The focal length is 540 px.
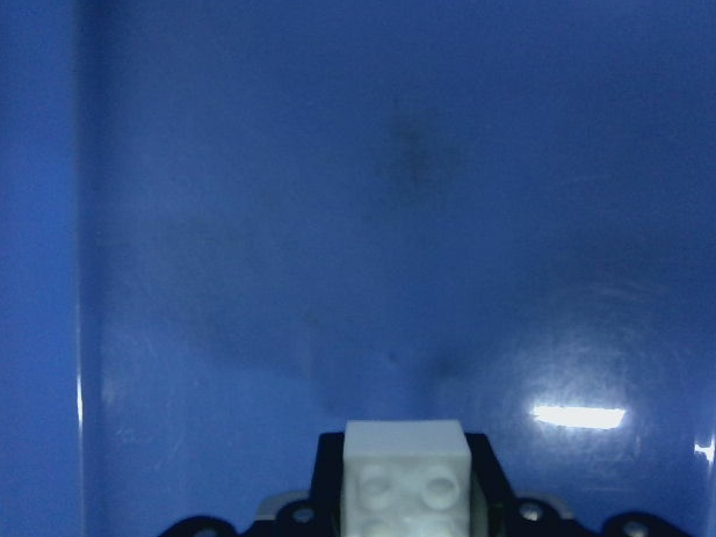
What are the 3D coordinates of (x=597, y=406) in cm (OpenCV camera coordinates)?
(7.9, 4.6, 17.7)

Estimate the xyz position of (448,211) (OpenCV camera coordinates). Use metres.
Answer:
(0.029, -0.018, 0.172)

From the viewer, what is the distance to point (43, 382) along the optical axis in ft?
0.585

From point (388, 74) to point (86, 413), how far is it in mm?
154

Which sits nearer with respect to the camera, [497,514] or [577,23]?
[497,514]

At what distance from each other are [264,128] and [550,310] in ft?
0.359

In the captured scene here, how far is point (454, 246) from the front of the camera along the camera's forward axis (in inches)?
6.82

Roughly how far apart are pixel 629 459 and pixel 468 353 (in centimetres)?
6.6

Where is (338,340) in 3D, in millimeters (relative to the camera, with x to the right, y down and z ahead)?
(-7, 24, 180)

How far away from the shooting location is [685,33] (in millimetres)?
160

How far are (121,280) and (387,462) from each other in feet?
0.368

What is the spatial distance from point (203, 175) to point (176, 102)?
24 mm

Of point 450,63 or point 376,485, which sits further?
point 450,63

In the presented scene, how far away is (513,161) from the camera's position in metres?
0.168

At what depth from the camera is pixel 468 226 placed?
172mm

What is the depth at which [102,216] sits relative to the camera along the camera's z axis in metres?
0.180

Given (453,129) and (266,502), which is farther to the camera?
(453,129)

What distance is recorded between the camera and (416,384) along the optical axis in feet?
0.589

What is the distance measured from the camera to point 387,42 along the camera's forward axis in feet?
0.547

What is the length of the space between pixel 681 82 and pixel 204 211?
0.154 metres

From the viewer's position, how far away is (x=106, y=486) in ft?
0.636
